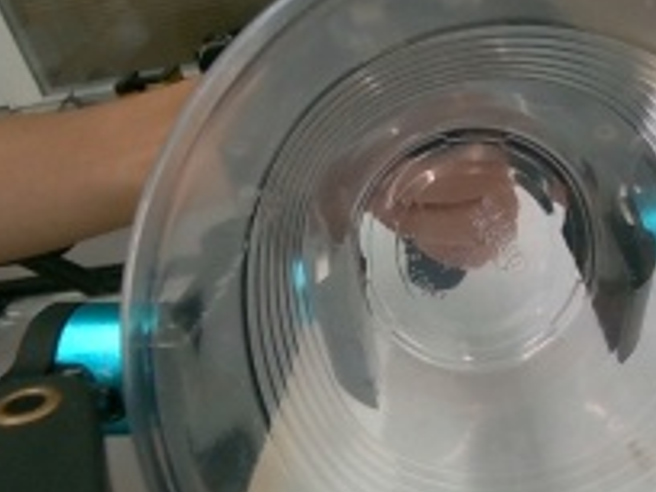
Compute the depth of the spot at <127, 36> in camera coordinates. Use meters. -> 2.31 meters
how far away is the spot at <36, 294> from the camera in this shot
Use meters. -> 1.93 meters
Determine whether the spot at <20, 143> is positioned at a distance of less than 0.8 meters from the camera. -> yep
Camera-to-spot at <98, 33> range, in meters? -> 2.32 meters
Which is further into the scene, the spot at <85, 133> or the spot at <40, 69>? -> the spot at <40, 69>
